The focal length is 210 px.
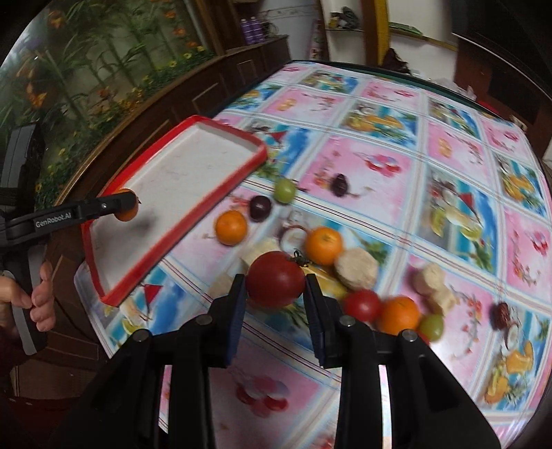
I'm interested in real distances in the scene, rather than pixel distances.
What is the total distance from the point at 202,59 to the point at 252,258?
1.319m

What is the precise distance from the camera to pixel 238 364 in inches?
6.21

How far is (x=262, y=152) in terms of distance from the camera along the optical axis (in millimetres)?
258

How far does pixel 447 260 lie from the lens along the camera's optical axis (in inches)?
6.35

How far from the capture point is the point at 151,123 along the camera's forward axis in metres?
0.823

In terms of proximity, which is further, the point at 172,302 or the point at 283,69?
the point at 283,69

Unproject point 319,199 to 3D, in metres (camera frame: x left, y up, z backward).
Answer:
(-0.051, 0.032, -0.232)

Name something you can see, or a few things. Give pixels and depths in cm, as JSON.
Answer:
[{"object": "dark plum", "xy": [259, 207], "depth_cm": 21.8}, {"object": "red tomato", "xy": [275, 279], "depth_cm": 10.6}, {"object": "green grape", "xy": [285, 190], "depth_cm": 22.2}, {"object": "patterned tablecloth", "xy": [380, 166], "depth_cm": 23.9}, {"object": "tray", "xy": [179, 180], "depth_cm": 29.3}]

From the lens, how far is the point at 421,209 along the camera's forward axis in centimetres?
19.7

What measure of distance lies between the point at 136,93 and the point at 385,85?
1046 mm

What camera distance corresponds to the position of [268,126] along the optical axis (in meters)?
0.328

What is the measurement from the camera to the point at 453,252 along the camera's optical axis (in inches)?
6.42

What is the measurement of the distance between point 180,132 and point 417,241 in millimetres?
409

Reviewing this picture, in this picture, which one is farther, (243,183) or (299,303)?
(243,183)

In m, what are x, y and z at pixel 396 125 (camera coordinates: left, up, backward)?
(-0.202, 0.168, -0.278)

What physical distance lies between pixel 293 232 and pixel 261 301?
0.115 metres

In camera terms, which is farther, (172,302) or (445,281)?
(172,302)

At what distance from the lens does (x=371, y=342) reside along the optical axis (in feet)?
0.201
